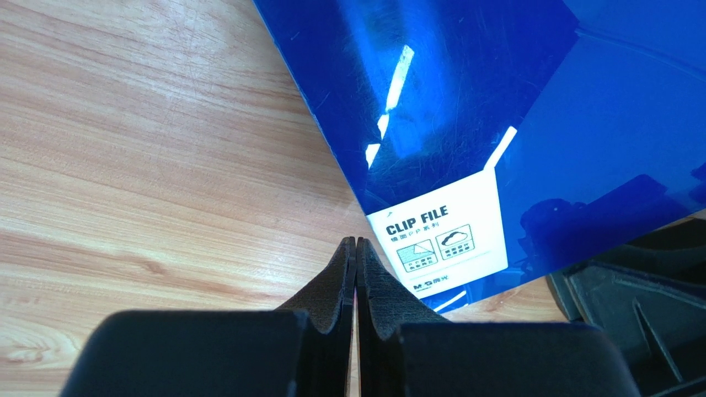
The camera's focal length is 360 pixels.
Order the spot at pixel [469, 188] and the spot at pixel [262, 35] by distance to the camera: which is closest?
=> spot at pixel [262, 35]
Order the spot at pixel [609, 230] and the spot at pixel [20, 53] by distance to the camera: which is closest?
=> spot at pixel [20, 53]
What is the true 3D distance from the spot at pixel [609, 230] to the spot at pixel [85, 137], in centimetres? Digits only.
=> 23.3
